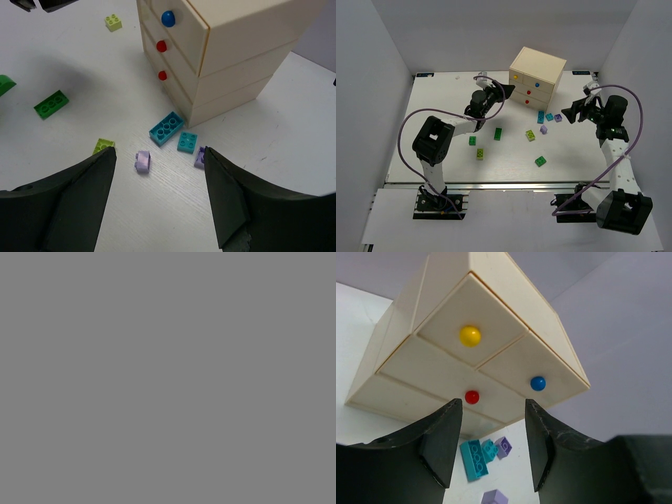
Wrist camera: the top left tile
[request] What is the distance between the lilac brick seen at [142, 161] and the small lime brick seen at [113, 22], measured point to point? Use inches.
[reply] My estimate is 14.7 in.
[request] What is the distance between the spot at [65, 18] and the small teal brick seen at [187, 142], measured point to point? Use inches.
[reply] My estimate is 18.9 in.
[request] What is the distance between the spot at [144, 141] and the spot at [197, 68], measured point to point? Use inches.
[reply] My estimate is 7.8 in.
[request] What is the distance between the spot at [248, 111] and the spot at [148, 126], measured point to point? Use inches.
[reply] My estimate is 8.4 in.
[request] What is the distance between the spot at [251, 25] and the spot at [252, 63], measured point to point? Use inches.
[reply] My estimate is 3.3 in.
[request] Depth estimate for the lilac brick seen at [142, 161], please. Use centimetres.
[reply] 35.5 cm from the camera.
